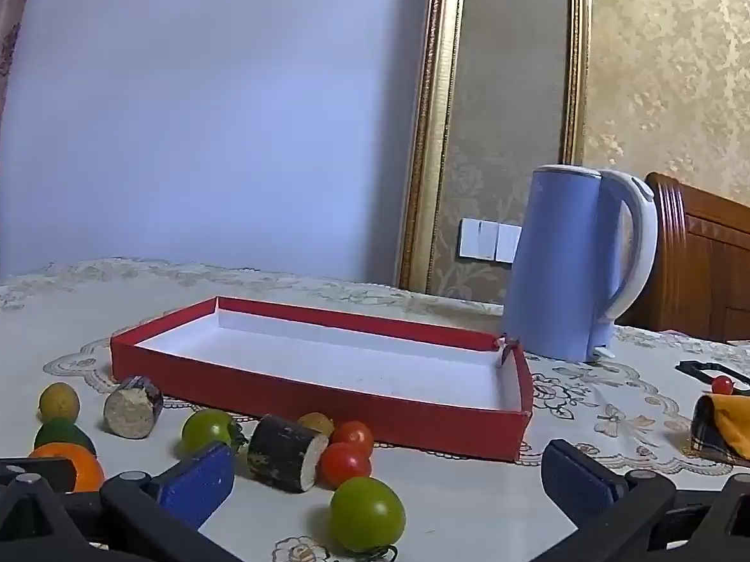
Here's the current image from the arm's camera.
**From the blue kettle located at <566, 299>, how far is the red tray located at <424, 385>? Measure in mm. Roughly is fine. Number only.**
229

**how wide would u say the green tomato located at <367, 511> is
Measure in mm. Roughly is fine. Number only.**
33

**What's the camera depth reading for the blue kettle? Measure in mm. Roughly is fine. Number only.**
529

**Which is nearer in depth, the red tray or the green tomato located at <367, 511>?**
green tomato

